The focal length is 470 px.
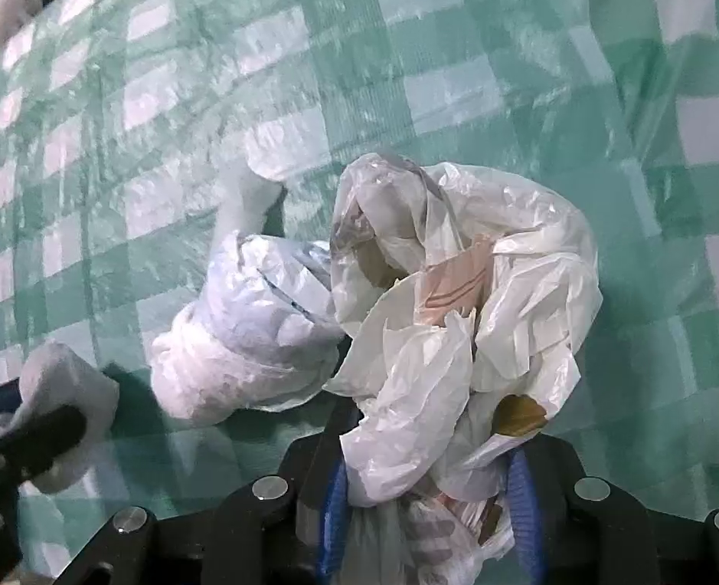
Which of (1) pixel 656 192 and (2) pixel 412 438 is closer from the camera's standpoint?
(2) pixel 412 438

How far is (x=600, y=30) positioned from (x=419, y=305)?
150mm

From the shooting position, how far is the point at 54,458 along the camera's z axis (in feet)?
0.494

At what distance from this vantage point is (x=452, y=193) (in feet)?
0.322

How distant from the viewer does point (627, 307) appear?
147 mm

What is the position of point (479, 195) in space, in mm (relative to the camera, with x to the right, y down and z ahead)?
(25, -21, 97)

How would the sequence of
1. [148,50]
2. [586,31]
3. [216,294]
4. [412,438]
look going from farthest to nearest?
[148,50], [586,31], [216,294], [412,438]

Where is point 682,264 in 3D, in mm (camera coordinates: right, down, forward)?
(116, -10, 142)

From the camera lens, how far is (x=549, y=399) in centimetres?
8.8

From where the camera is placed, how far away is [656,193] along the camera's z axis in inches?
5.74

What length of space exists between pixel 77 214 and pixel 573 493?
250 millimetres

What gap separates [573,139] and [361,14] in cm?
10.8

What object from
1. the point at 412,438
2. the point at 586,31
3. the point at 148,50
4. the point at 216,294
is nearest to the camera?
the point at 412,438

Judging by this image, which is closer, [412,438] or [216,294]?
[412,438]

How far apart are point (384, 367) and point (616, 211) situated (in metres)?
0.109

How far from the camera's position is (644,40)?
14.9 centimetres

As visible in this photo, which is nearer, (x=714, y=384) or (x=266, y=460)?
(x=714, y=384)

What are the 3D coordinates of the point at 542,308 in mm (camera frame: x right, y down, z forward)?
(36, 3, 88)

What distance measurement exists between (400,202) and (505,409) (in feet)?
0.156

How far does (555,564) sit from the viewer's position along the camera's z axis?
0.195 feet

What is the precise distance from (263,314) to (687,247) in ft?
0.484

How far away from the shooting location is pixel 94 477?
0.206 metres

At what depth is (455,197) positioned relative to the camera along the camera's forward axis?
0.322 feet
